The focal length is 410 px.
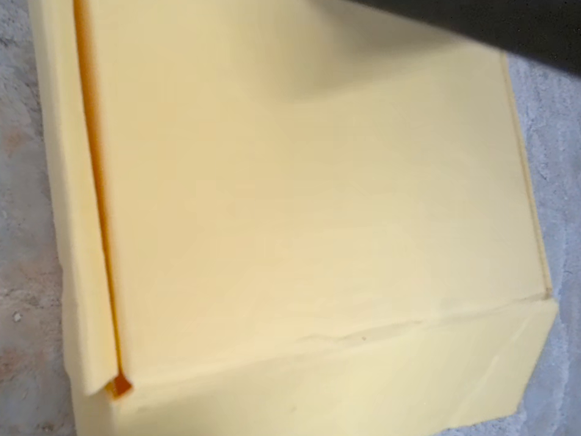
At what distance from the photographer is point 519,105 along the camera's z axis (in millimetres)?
285

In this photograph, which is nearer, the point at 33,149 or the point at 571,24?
the point at 571,24

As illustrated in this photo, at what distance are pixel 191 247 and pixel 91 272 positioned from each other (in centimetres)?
2.1

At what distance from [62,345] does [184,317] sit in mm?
46

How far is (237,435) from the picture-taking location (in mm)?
88

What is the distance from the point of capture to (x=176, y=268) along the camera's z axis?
78 mm

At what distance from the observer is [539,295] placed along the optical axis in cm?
15.0

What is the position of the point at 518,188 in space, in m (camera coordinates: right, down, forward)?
(0.064, -0.007, 0.154)

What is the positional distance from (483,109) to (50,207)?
0.431ft

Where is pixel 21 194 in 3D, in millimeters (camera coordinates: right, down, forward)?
(-74, -7, 99)

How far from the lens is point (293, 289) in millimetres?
95

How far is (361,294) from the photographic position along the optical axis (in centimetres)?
10.6

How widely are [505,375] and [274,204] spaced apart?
105 mm

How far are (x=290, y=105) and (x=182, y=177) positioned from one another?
3.4 centimetres

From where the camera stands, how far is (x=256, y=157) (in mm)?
95

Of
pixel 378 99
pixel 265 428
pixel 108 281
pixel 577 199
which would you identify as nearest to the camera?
pixel 108 281

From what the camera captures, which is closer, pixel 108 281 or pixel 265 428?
pixel 108 281

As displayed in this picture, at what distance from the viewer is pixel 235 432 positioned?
87 mm

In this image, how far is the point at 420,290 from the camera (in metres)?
0.119

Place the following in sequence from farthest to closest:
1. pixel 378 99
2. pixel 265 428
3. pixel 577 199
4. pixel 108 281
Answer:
pixel 577 199, pixel 378 99, pixel 265 428, pixel 108 281

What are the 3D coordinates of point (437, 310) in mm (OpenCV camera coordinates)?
(35, 23, 122)

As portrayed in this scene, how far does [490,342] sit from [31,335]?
0.131 m

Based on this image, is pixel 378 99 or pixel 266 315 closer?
pixel 266 315
